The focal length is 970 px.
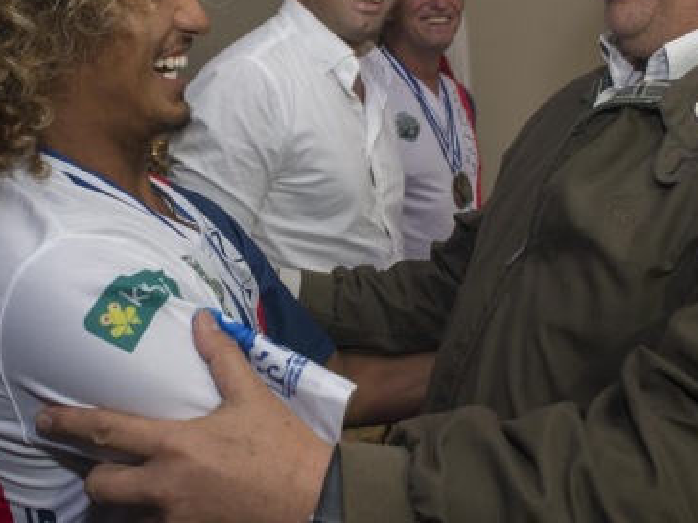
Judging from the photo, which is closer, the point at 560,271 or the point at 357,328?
the point at 560,271

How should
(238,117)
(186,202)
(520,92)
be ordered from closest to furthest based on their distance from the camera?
(186,202), (238,117), (520,92)

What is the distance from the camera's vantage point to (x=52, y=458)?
103 cm

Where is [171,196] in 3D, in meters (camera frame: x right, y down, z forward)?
(-0.25, -0.09, 1.37)

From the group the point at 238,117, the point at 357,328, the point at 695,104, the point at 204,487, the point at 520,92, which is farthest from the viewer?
the point at 520,92

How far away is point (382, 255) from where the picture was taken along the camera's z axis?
2.47 meters

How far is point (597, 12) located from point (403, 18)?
272cm

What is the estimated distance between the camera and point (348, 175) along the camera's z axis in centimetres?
234

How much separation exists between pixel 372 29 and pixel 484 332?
1.58m

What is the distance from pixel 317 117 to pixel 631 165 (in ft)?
4.24

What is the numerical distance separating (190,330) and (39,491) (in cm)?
28

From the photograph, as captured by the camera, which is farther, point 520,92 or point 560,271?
point 520,92

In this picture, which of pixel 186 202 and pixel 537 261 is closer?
pixel 537 261

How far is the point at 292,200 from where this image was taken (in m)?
2.30

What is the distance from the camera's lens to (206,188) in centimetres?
219

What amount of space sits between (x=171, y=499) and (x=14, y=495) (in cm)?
29

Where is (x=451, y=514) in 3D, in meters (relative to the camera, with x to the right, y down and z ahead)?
(0.09, 0.22, 0.85)

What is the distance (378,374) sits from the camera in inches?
64.2

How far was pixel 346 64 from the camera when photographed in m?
2.45

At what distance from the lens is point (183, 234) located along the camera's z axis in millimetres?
1213

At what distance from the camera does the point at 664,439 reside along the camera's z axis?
0.84m

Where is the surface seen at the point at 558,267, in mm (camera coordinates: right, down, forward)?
(242, 6, 1109)

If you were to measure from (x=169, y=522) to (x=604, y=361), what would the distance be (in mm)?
488
